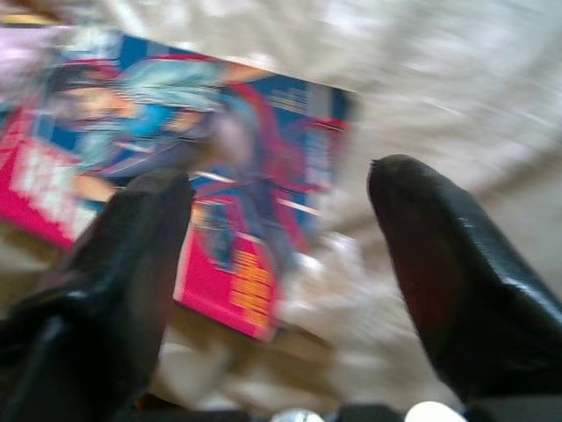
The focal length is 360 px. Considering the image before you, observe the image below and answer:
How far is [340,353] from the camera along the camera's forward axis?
0.607ft

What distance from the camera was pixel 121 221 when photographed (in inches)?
2.53

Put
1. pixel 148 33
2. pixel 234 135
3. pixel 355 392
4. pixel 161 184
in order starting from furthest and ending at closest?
1. pixel 148 33
2. pixel 234 135
3. pixel 355 392
4. pixel 161 184

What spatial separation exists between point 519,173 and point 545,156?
0.02m

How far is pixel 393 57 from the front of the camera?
0.785 ft

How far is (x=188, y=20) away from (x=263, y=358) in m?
0.24

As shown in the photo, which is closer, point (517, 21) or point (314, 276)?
point (314, 276)

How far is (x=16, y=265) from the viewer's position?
222 mm

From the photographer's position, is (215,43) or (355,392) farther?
(215,43)

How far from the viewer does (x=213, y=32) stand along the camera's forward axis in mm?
258

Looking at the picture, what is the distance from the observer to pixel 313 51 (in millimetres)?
246

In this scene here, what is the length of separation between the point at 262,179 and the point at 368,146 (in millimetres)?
69

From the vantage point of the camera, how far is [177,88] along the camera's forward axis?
0.23 meters

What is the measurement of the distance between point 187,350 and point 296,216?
9.6 centimetres

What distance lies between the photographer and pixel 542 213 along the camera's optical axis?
0.20 meters

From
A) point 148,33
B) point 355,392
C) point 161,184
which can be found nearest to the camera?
point 161,184

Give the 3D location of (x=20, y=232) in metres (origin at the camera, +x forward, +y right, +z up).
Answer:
(0.219, -0.160, -0.017)

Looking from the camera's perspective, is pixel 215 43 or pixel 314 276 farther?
pixel 215 43

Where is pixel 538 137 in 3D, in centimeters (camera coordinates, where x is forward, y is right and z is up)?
(21.1, 15.7, 4.1)

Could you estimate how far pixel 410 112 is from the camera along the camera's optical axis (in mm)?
225

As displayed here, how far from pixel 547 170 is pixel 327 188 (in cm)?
13.0

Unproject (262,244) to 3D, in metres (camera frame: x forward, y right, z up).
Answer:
(0.195, -0.009, -0.021)

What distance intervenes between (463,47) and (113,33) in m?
0.25
